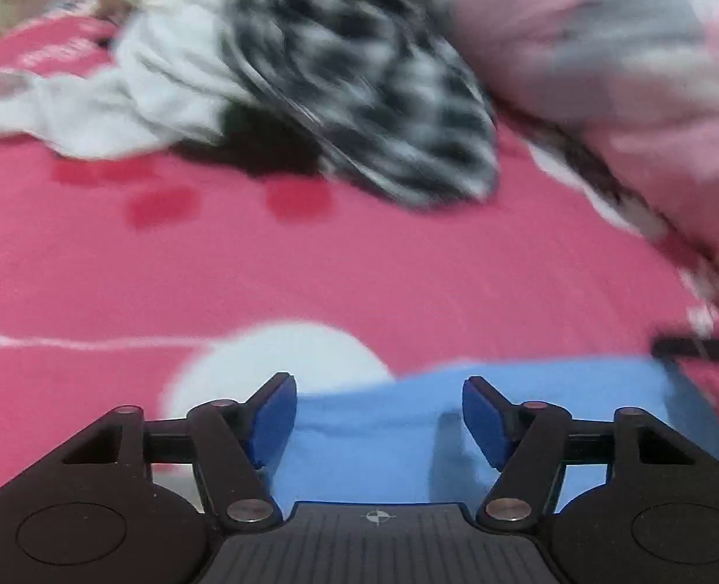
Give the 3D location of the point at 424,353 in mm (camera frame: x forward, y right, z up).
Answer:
(207, 31, -29)

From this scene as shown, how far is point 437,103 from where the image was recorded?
340mm

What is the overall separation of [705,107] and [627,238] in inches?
5.72

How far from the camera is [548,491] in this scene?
0.215 ft

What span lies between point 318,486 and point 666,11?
0.44m

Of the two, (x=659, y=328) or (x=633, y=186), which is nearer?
(x=659, y=328)

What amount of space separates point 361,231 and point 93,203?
17.1 cm

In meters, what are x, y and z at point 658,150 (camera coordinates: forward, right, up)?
(0.309, 0.264, 0.125)

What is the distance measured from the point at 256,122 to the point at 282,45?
0.321 feet

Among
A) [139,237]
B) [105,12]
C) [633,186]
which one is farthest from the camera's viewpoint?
[105,12]

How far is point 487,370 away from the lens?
18.8 centimetres

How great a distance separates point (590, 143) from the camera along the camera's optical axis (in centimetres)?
39.2

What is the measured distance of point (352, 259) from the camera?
243mm

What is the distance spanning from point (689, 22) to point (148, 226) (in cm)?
45.4

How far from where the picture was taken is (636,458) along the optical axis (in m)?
0.07

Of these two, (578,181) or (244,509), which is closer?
(244,509)

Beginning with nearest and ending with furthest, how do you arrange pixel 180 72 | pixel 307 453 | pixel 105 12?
1. pixel 307 453
2. pixel 180 72
3. pixel 105 12

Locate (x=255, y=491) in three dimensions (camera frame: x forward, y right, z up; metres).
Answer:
(0.068, -0.018, -0.034)

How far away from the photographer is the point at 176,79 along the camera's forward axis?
1.019 ft

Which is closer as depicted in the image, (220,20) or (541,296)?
(541,296)

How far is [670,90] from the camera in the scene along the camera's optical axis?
283 millimetres

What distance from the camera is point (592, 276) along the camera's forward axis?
10.84 inches

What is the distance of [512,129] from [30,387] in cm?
46.6
